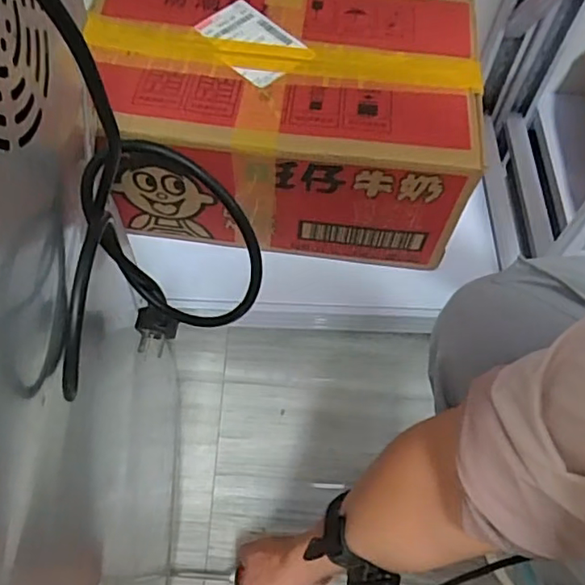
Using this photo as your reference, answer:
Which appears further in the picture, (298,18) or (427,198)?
(298,18)

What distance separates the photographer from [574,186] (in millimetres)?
1060

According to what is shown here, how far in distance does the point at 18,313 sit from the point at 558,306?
1.495 feet

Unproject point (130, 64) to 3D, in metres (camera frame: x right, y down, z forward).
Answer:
(-0.180, -0.253, 0.645)

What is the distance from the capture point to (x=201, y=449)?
2.542ft

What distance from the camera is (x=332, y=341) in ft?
2.803

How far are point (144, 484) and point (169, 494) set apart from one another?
0.034 metres

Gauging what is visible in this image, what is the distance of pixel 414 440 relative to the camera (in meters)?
0.449

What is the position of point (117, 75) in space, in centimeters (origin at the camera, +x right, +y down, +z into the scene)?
(-19.0, -23.6, 62.9)

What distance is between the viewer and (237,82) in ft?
2.105

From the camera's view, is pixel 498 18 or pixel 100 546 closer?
pixel 100 546

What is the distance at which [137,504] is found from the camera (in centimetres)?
70.4

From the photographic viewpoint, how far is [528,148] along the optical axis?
0.995 metres

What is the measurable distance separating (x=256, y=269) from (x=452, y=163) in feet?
1.105

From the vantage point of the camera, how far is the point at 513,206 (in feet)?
3.330

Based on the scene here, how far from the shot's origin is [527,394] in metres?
0.332

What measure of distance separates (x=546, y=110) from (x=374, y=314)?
1.604ft

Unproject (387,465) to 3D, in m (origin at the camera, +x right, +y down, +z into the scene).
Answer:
(0.076, 0.138, 0.465)

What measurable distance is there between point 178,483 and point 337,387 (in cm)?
24.9

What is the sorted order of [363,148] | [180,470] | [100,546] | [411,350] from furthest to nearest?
[411,350] → [180,470] → [100,546] → [363,148]

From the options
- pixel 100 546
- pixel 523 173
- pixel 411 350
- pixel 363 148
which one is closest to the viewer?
pixel 363 148

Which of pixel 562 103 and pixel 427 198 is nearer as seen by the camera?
pixel 427 198

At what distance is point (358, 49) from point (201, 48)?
0.182m
